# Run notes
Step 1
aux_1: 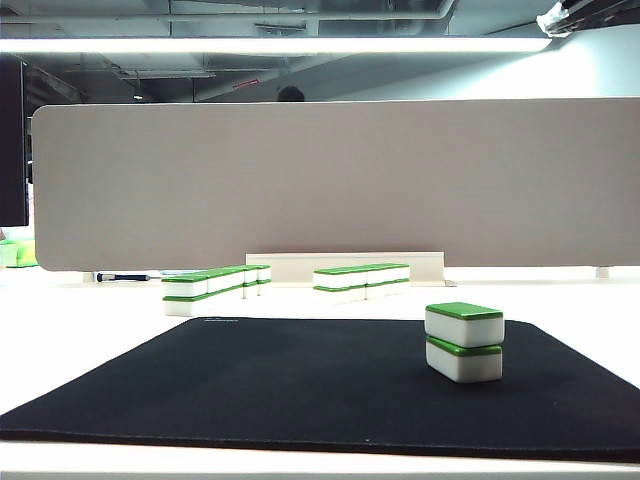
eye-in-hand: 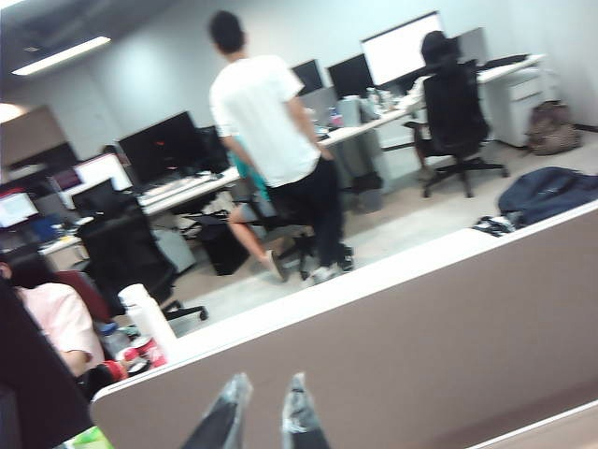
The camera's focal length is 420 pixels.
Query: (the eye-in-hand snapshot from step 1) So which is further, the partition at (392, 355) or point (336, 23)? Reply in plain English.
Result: When the partition at (392, 355) and point (336, 23) are compared by camera distance, the farther is point (336, 23).
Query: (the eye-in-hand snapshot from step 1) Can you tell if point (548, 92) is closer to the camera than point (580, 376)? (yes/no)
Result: No
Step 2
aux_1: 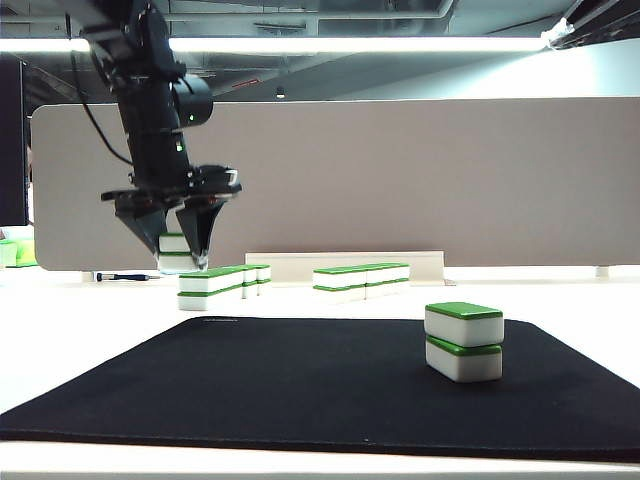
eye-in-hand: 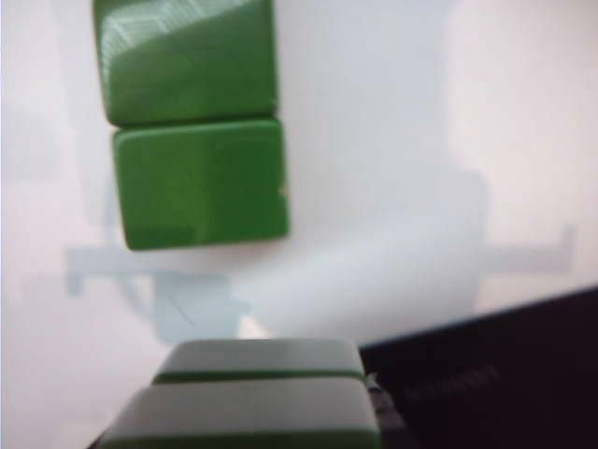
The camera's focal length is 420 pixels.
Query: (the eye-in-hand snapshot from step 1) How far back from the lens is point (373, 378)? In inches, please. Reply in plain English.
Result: The z-distance from the camera to point (373, 378) is 23.2 inches.
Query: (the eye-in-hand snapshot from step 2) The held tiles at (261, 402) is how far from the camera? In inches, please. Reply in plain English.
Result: From the lens, the held tiles at (261, 402) is about 2.8 inches away.
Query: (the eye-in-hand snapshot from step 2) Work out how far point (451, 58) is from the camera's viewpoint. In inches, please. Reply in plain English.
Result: Looking through the camera, point (451, 58) is about 5.9 inches away.
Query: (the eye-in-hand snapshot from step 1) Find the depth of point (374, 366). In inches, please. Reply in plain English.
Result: Point (374, 366) appears at a camera distance of 23.0 inches.
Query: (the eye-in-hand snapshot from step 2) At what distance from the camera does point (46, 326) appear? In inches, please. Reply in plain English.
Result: From the lens, point (46, 326) is about 6.3 inches away.
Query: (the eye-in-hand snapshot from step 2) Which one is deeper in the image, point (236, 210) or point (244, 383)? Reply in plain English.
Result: Between point (236, 210) and point (244, 383), the one that lies farther from the camera is point (236, 210).
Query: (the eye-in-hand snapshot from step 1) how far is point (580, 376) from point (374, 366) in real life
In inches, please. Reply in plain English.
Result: The 3D distance between point (374, 366) and point (580, 376) comes to 12.6 inches.
